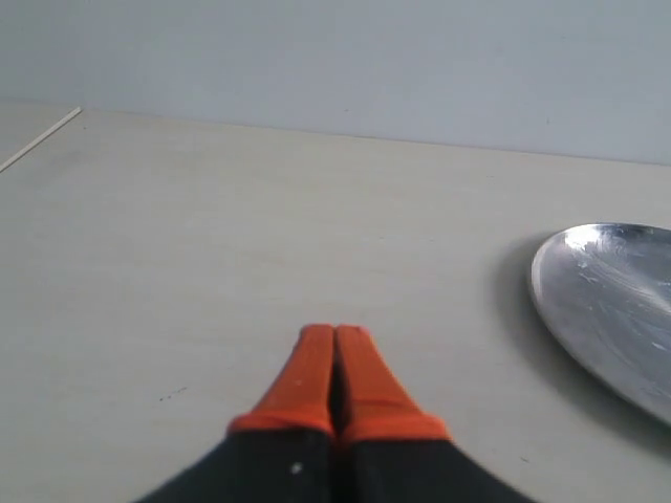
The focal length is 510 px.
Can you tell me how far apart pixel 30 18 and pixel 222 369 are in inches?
20.26

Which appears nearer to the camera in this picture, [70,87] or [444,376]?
[444,376]

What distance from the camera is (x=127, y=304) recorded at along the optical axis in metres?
0.378

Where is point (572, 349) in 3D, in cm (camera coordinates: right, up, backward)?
(16.4, -8.3, -35.6)

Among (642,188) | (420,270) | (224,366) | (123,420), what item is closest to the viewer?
(123,420)

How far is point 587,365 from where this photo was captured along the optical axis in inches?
13.60

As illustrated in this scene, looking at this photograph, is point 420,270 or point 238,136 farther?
point 238,136

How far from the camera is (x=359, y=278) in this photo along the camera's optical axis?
0.423m

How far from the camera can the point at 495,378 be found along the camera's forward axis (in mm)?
347

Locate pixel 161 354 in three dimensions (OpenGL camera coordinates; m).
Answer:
(-0.113, -0.083, -0.342)

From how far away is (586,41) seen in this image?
58.5 centimetres

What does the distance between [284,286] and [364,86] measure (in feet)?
1.053

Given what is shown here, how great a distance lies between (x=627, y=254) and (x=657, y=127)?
253 millimetres

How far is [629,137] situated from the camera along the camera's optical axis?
648 mm

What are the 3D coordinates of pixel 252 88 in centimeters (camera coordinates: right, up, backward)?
(-10.1, 17.2, -63.9)

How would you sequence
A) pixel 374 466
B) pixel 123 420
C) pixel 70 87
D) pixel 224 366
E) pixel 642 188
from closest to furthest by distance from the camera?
pixel 374 466 → pixel 123 420 → pixel 224 366 → pixel 642 188 → pixel 70 87

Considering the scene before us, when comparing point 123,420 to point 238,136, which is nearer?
point 123,420

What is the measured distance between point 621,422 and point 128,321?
330mm

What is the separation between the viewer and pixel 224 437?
291 mm

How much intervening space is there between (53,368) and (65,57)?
1.470ft

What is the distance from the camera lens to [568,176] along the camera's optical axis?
2.012 ft

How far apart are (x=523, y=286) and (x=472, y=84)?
29.1cm

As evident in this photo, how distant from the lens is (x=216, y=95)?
64.7 centimetres
